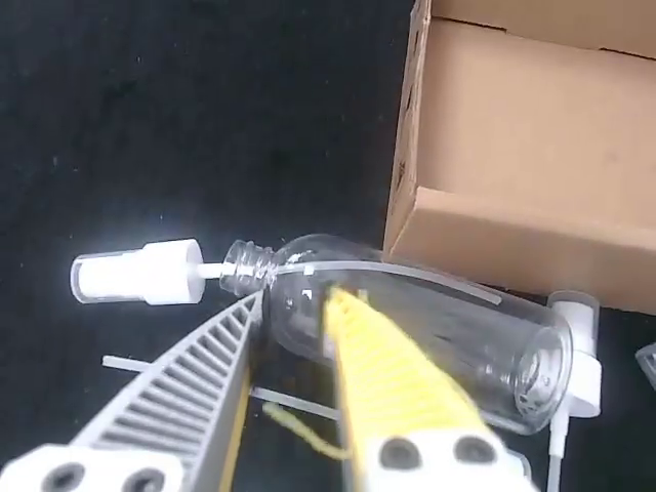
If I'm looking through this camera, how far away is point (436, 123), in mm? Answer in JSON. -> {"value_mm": 238}
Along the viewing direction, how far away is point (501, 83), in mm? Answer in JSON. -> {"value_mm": 252}
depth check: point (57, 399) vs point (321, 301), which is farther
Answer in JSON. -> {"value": "point (57, 399)"}
